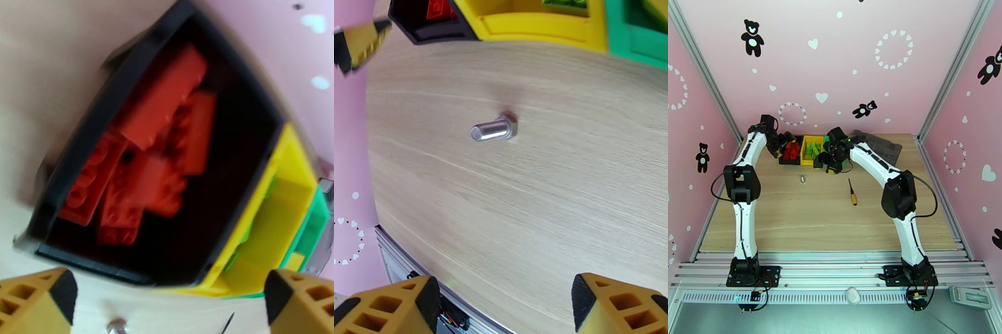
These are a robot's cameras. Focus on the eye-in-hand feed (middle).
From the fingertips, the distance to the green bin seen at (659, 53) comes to 160 millimeters.
